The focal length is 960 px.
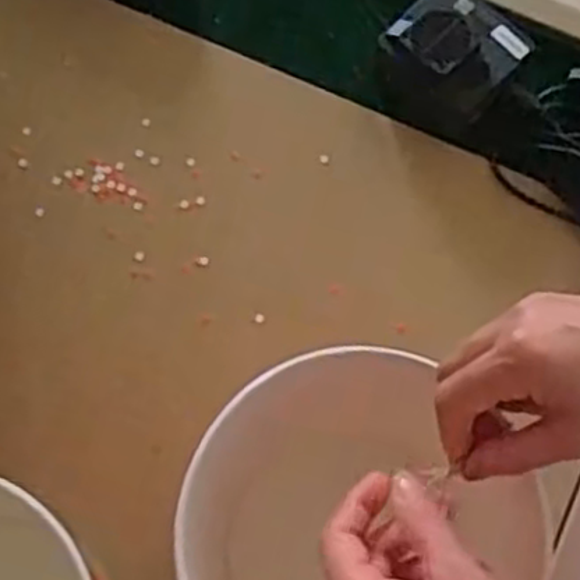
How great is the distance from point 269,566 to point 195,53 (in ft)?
1.087

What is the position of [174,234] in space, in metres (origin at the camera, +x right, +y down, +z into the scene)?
(-0.072, -0.035, 0.607)

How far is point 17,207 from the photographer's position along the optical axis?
2.000ft

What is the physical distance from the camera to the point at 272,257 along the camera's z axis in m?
0.605

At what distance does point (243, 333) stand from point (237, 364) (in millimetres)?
19

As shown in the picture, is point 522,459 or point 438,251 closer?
point 522,459

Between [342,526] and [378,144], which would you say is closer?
[342,526]

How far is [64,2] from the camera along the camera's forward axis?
0.639m

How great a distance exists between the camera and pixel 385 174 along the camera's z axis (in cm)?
61.4

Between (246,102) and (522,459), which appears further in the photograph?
(246,102)

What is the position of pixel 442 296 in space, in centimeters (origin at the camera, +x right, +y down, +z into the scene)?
(9.6, 0.4, 59.4)

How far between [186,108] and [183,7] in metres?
0.084

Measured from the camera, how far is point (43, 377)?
573mm

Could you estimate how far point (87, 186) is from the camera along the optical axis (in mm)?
615

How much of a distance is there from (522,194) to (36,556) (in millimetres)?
357

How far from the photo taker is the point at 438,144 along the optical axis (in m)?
0.616

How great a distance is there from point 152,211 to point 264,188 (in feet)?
0.237

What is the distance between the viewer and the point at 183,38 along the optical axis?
63.9 cm

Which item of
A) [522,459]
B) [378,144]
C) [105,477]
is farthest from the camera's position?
[378,144]

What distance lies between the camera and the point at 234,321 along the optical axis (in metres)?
0.586

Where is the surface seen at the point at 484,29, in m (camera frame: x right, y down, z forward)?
(0.123, -0.165, 0.595)

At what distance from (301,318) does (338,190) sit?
0.088m

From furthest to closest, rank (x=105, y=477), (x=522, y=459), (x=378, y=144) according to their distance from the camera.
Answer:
1. (x=378, y=144)
2. (x=105, y=477)
3. (x=522, y=459)
